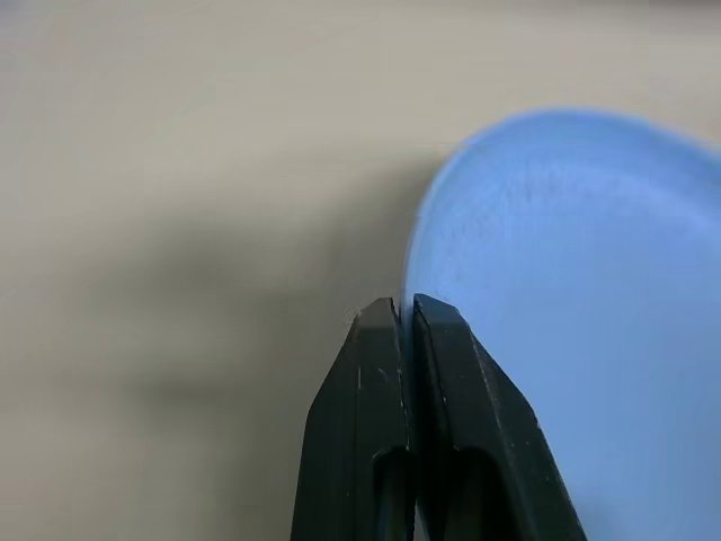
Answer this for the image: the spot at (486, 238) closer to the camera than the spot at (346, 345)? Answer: No
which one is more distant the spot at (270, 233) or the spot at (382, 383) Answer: spot at (270, 233)
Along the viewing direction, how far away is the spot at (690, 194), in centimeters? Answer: 17.0
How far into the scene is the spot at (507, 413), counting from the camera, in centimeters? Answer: 6.5
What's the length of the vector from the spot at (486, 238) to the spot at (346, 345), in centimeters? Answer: 7.5
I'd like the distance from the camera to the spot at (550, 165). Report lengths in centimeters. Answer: 15.3
